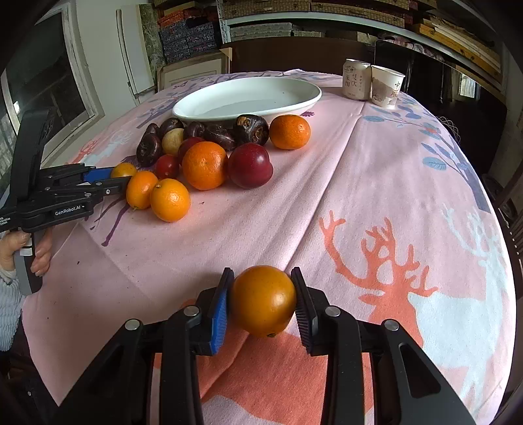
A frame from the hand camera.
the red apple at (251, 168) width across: 3.7 cm.
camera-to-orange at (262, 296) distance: 8.9 cm.
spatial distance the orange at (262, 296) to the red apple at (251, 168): 10.7 cm.
